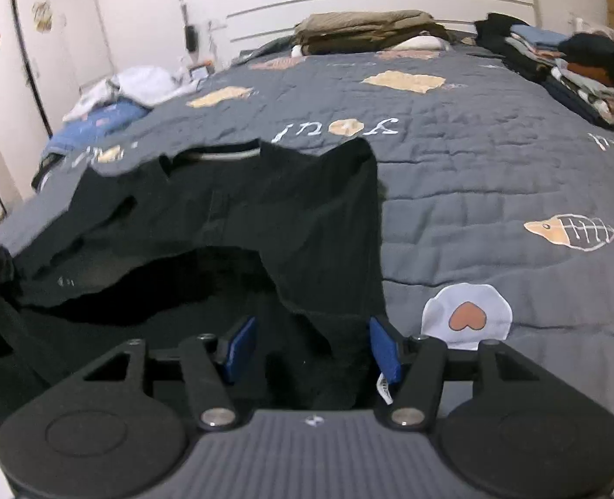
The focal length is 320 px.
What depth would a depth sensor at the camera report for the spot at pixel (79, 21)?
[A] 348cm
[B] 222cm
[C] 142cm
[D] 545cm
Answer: C
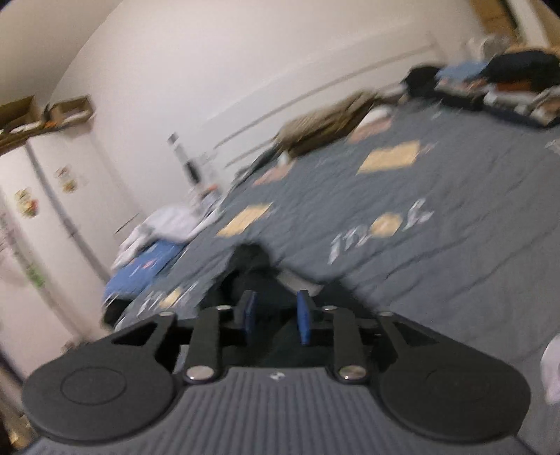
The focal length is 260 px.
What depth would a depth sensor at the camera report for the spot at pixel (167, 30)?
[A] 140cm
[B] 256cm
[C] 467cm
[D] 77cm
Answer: A
